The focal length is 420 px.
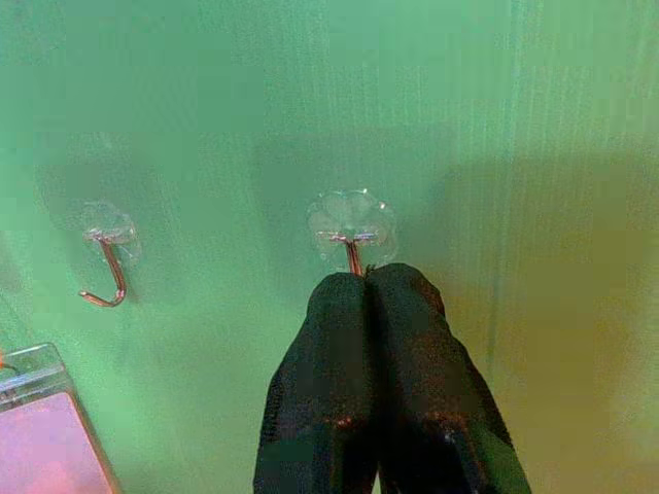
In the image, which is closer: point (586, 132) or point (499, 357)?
point (586, 132)

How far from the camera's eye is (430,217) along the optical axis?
0.105m

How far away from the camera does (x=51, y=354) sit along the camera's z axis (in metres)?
0.194

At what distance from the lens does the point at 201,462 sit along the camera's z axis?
0.186 meters

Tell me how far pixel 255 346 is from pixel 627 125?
0.120m

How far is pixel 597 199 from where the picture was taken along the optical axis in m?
0.091

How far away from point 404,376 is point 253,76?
82mm

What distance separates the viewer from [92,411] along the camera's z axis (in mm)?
201

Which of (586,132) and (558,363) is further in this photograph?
(558,363)

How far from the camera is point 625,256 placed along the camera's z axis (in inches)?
3.68

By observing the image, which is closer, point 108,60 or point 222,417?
point 108,60

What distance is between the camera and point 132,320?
0.535 ft

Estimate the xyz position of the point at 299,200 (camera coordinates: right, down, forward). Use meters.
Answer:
(-0.009, -0.012, 0.116)

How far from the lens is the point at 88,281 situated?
16.3 centimetres

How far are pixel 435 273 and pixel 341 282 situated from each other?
0.093 feet

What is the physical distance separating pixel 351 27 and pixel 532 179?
2.10 inches

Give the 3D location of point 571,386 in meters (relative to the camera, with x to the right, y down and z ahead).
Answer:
(0.064, 0.038, 0.110)
